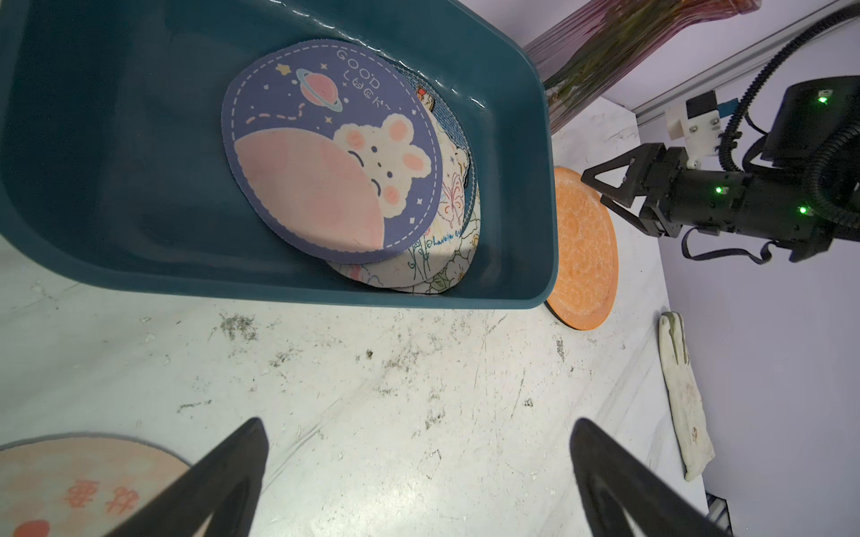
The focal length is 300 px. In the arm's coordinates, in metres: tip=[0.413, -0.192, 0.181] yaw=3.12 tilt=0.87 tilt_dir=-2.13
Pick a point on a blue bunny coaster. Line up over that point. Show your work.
Blue bunny coaster: pixel (325, 148)
Spot straight below the gripper: (315, 382)
Offset right in the picture: about -0.014 m, after correcting for the viewing angle (in raw pixels, the point is right of the landing spot)
Offset up in the picture: about 0.161 m
Picture right, in the arm's axes = (cos(yaw), sin(yaw)) = (cos(3.12), sin(3.12)) = (-1.000, 0.022)
Picture up, in the arm's axes = (-sin(yaw), cos(yaw)) = (-0.022, -1.000)
Move = offset right * picture right + offset up * picture up = -0.014 * (-1.000, 0.022) + 0.161 * (-0.022, -1.000) = (0.010, -0.161) m
Target = tip + move = (0.413, -0.192) + (0.010, -0.161) = (0.423, -0.353) m
Length of the move = sqrt(0.010^2 + (-0.161)^2) = 0.161 m
Lined up before moving (within 0.02 m)? 0.161 >= 0.02, so no
